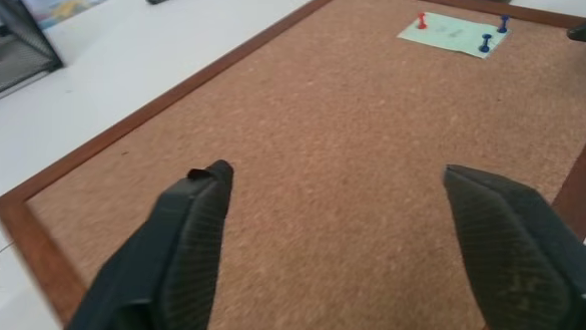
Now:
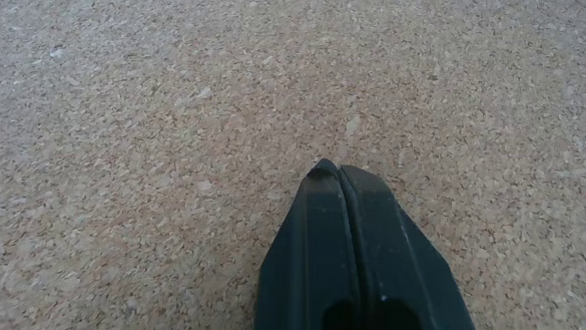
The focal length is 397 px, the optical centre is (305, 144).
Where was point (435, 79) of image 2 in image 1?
[499, 101]
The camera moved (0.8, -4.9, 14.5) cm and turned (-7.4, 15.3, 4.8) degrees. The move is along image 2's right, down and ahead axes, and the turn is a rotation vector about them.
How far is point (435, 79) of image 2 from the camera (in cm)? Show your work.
In image 1: (499, 101)
Lens distortion: small
Corrected for the turn = (499, 101) rotated by (7.4, -15.3, -4.8) degrees = (377, 43)
Parallax in x = 377 - 435 = -58 px
Pixels from centre = 377 - 305 = 72 px
Depth = (focal length × move right - pixels from centre × move ahead) / parallax = (397 × 0.8 - 72 × 14.5) / (-58) = (317.6 - 1044) / (-58) = -726.4 / (-58) = 12.5 cm
